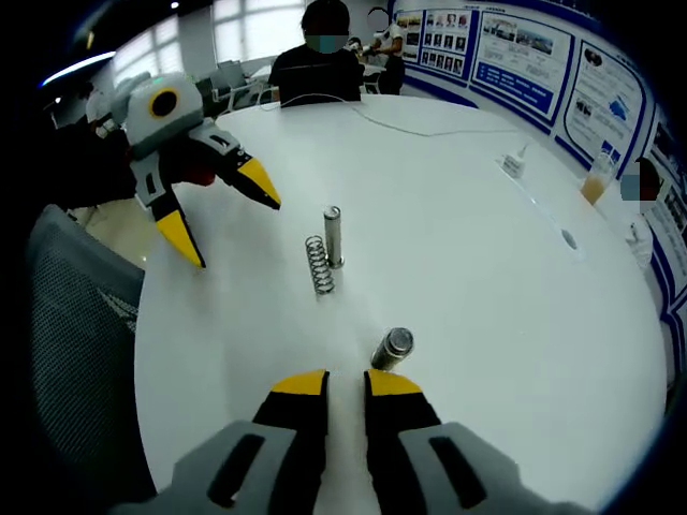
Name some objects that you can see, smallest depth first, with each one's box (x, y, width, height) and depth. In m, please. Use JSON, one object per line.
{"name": "metal cylinder", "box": [371, 327, 43, 43], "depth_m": 0.100}
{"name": "metal cylinder", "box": [323, 206, 21, 62], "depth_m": 0.146}
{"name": "metal spring", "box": [305, 235, 30, 60], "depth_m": 0.185}
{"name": "white plastic bottle", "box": [501, 144, 26, 35], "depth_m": 0.299}

